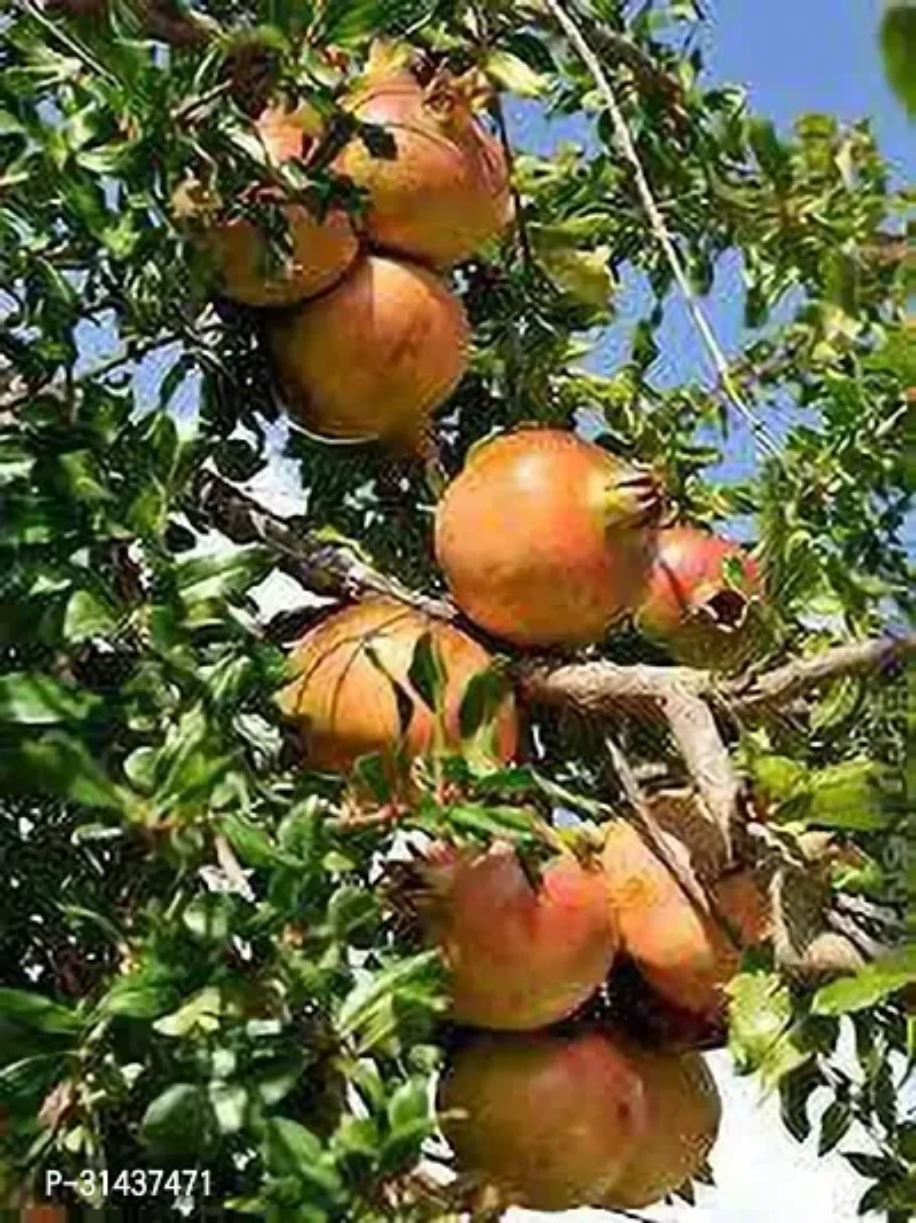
range to the ripe pomegranate @ <369, 679>: 5.2ft
sensor-to-tree branch @ <573, 676> distance: 5.3ft
depth of the green leaf @ <763, 1027>: 4.7ft
distance from camera to pixel <340, 665>: 5.2ft
true distance the ripe pomegranate @ <369, 679> to the green leaf @ <763, 1027>: 0.8ft
pixel <308, 424> distance from lens: 5.8ft
pixel <520, 956> distance to camera: 5.1ft
